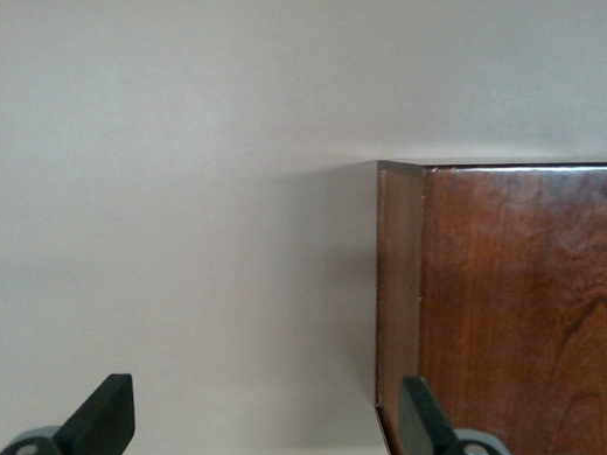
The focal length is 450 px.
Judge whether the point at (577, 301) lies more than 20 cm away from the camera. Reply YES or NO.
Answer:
YES
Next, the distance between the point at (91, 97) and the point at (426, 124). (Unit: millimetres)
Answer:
424 mm
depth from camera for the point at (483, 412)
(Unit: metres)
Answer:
0.41 m
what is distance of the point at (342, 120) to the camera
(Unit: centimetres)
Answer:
57 cm
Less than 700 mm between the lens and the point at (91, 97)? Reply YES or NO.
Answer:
YES
